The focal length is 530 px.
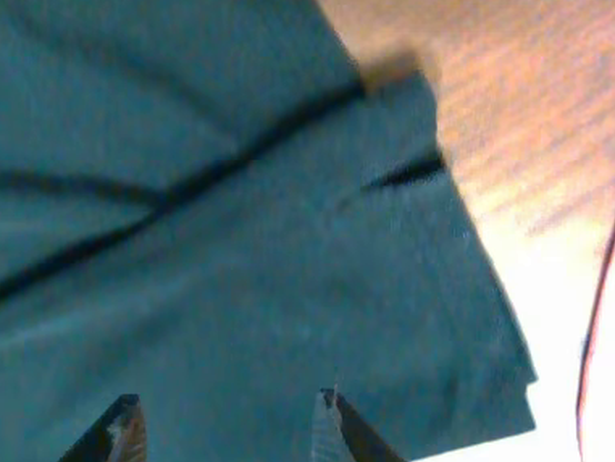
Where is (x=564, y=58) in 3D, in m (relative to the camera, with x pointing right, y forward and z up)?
(0.088, 0.198, 0.060)

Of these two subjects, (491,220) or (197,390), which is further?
(197,390)

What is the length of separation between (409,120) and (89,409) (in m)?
0.204

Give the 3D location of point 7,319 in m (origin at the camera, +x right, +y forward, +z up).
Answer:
(-0.151, 0.243, -0.044)

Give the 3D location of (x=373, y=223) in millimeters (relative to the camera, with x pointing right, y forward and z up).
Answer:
(26, 218, 3)

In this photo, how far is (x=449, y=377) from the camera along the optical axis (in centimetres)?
23.0

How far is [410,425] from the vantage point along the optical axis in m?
0.237

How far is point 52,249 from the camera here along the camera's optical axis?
0.233m

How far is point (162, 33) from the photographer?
0.678ft

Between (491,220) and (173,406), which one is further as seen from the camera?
(173,406)

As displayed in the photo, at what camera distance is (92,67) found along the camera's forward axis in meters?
0.212

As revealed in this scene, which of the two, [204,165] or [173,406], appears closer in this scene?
[204,165]

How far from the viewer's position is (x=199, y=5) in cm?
20.3

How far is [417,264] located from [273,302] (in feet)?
0.203

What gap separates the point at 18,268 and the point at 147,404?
0.092 m

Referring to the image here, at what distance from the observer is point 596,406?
0.220 meters

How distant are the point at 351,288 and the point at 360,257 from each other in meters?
0.014

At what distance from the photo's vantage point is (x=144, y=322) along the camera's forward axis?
0.237 m

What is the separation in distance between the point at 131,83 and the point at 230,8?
0.051 meters

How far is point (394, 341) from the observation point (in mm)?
229
